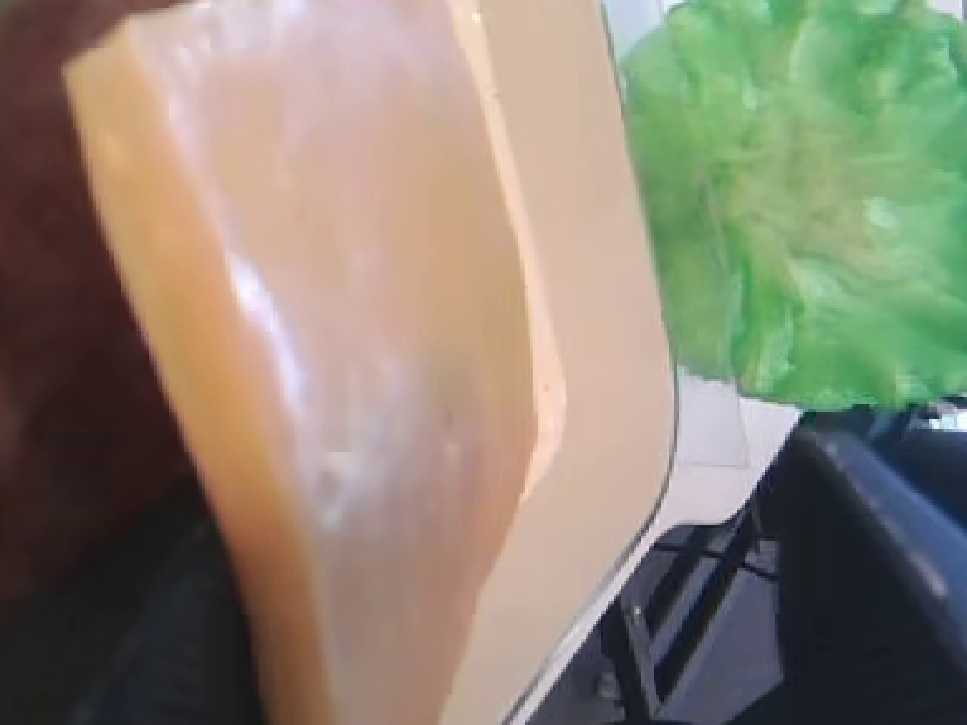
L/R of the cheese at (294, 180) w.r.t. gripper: left
